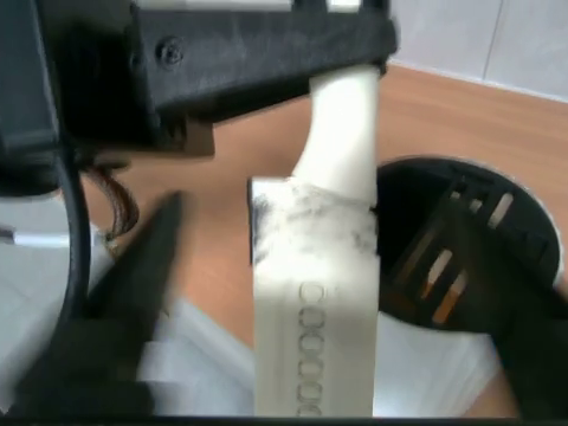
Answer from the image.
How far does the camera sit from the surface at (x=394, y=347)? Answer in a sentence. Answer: From where the picture was taken, the surface at (x=394, y=347) is about 23.7 cm away.
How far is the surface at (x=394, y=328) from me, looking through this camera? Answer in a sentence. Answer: The z-distance from the camera to the surface at (x=394, y=328) is 22.6 cm.
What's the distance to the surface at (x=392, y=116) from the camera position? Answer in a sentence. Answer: From the look of it, the surface at (x=392, y=116) is 68.3 cm from the camera.
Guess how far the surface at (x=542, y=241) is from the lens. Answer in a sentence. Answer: The range from the camera to the surface at (x=542, y=241) is 24.3 cm.
